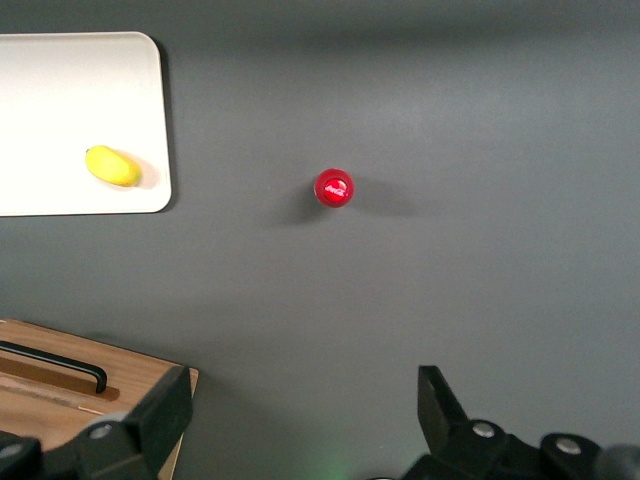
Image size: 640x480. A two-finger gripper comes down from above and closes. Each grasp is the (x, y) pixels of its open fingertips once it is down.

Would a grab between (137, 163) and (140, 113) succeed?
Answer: No

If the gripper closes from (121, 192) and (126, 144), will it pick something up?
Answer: Yes

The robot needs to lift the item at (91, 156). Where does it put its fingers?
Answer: [[108, 185], [126, 147]]

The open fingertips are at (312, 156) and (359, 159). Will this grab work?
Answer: No

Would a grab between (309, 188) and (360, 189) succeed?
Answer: Yes

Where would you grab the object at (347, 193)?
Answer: [[314, 207], [354, 169]]

